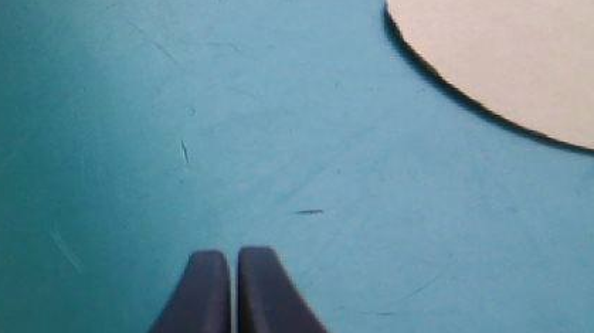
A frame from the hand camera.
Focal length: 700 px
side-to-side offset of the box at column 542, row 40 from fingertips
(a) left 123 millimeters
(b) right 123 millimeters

(b)

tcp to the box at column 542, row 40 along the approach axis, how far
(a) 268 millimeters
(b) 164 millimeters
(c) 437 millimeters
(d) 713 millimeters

(b)

